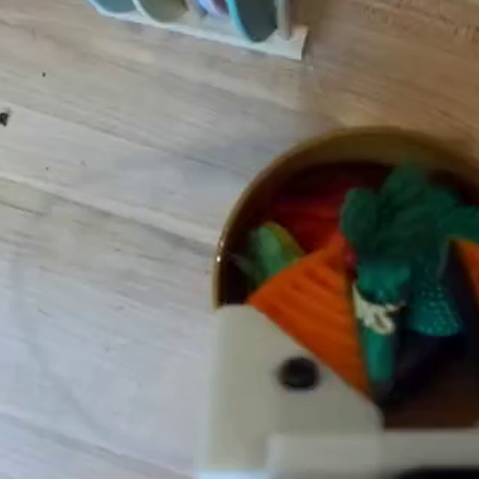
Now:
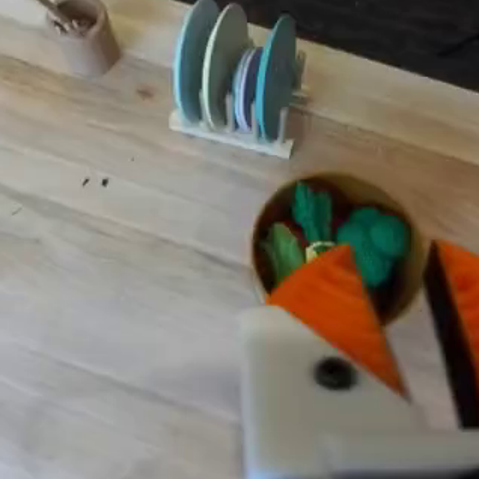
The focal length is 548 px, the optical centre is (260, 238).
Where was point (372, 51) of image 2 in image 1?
out of view
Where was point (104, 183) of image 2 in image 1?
[3, 119]
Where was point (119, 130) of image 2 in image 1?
[18, 22]
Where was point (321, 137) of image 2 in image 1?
[358, 14]
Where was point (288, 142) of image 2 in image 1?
[298, 32]
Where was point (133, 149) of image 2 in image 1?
[43, 57]
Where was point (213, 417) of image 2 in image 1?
out of view
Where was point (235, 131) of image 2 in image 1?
[204, 19]
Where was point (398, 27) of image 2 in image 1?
out of view
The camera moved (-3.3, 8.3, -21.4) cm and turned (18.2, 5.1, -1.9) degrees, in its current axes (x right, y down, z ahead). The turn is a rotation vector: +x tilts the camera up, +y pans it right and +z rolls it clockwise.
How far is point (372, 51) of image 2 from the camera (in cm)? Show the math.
In image 1: out of view, so can't triangulate
Estimated depth ≈ 163.5 cm
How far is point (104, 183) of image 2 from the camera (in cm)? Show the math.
In image 1: (3, 119)
Lens distortion: small
Corrected for the turn = (3, 119) rotated by (-18.2, -5.1, 1.9) degrees = (-52, 284)
Parallax in x = -52 - 104 = -156 px
Pixels from centre = -52 - 260 = -312 px
Depth = (focal length × move right - pixels from centre × move ahead) / parallax = (548 × (-3.3) - (-312) × (-21.4)) / (-156) = (-1808.4 - 6676.8) / (-156) = -8485.2 / (-156) = 54.4 cm
